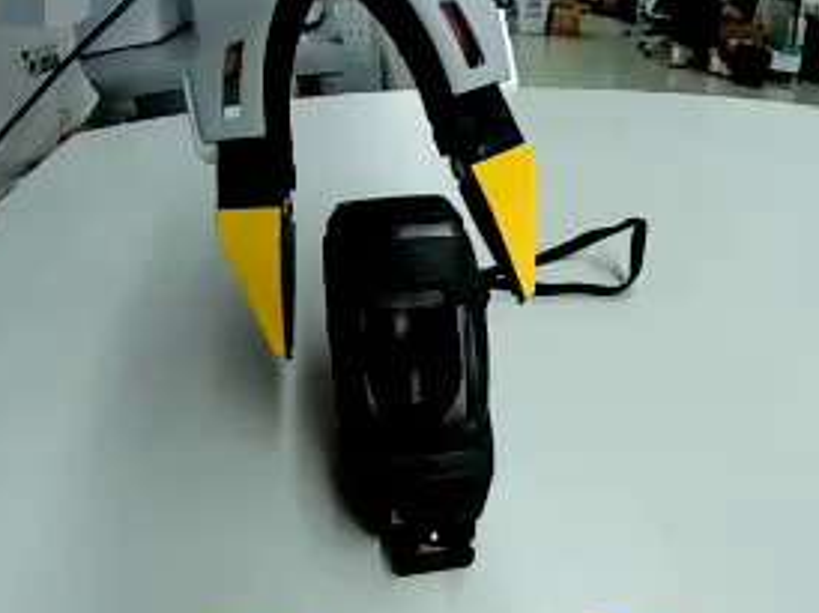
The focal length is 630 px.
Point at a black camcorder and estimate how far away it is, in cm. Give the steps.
Position in the image: (405, 354)
Edge pixels: (332, 388), (488, 380)
Span in pixels = √((488 - 332)² + (388 - 380)²) = 156 px
Physical span ≈ 4.4 cm
Distance from the camera = focal length × physical span / span in pixels = 630 × 4.4 / 156 = 17.8 cm
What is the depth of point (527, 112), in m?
0.551
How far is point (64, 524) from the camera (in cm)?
18.3
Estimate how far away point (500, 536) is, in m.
0.189
